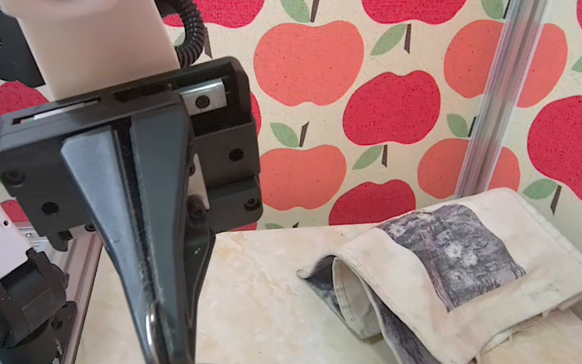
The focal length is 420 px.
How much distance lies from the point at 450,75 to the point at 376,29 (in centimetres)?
16.8

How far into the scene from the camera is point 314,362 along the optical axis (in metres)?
0.535

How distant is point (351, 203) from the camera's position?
2.872 feet

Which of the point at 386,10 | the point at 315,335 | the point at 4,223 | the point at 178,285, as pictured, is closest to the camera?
the point at 178,285

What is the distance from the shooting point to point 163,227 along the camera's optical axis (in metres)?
0.121

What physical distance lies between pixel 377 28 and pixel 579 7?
0.922ft

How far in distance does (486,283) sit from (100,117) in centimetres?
60.7

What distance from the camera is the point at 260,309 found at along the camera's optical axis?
1.988ft

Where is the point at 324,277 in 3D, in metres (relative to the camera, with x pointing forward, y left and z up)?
(0.654, -0.048, -0.137)

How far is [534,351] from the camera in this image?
598mm

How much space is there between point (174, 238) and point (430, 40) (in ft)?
2.394

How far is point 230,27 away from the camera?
2.181 feet

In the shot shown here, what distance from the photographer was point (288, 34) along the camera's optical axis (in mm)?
694

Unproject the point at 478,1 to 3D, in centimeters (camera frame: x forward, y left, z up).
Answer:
(75.1, -29.7, 27.3)

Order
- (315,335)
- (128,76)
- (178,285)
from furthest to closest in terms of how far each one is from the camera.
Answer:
(315,335), (128,76), (178,285)

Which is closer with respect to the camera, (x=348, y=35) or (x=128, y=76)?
(x=128, y=76)

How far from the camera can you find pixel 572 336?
0.628m

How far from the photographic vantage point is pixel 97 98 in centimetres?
14.9

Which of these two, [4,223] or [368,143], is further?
[368,143]

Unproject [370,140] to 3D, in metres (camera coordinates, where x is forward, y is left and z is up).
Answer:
(0.821, -0.142, 0.071)

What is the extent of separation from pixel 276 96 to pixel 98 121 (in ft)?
2.007

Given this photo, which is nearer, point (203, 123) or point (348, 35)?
point (203, 123)

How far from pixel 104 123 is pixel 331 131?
671 millimetres
